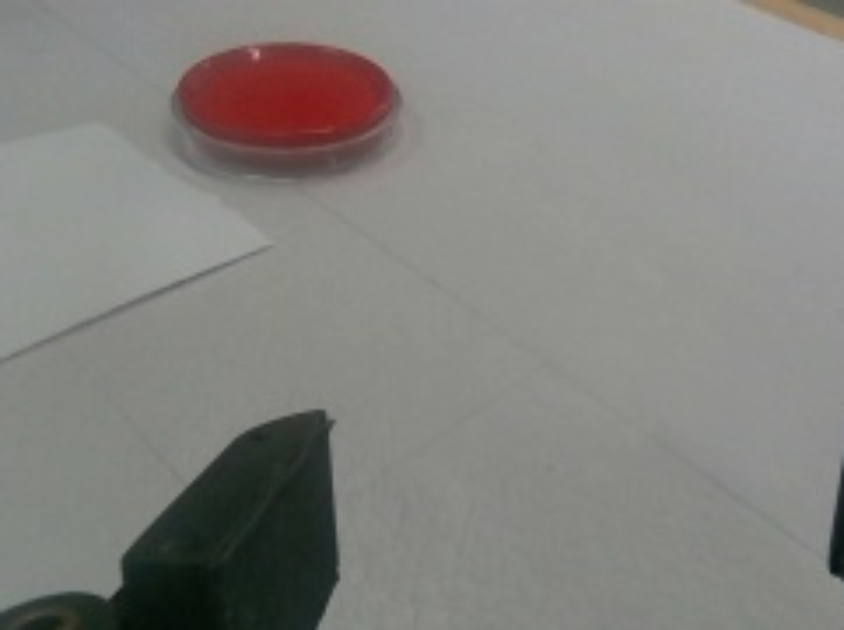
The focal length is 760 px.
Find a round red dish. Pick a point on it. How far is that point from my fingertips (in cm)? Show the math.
Where the fingertips would meet: at (577, 477), depth ≈ 11.2 cm
Round red dish: at (285, 106), depth ≈ 26.5 cm
Forward = object depth - fingertip depth = 26.5 - 11.2 = 15.3 cm
Right of the fingertips ≈ -9.0 cm
Down from the fingertips ≈ -11.9 cm
Total distance = √(forward² + right² + down²) = √(15.3² + (-9.0)² + (-11.9)²) = 21.4 cm
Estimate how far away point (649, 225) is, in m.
0.258
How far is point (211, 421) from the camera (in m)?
0.182
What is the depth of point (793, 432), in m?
0.196
